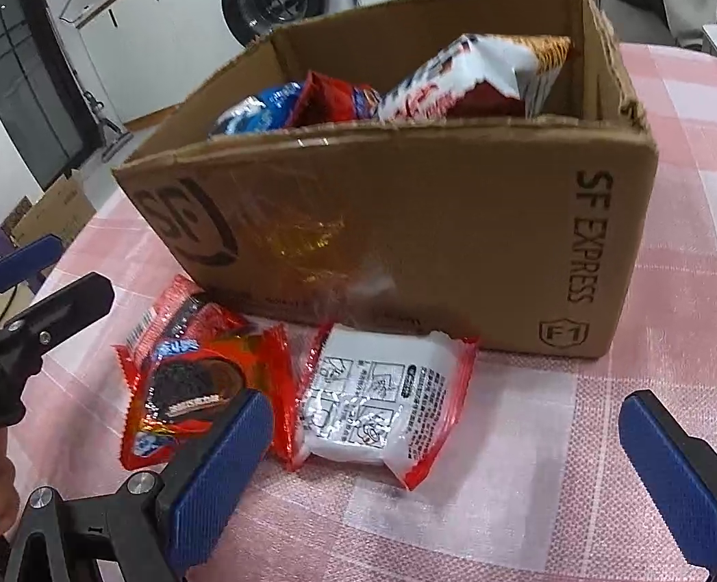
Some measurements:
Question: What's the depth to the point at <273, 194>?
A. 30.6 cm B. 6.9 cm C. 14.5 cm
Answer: C. 14.5 cm

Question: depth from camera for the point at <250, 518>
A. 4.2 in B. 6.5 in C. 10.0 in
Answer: B. 6.5 in

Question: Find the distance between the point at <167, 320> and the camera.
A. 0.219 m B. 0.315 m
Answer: A. 0.219 m

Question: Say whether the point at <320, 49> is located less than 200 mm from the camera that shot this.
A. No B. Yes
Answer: A. No

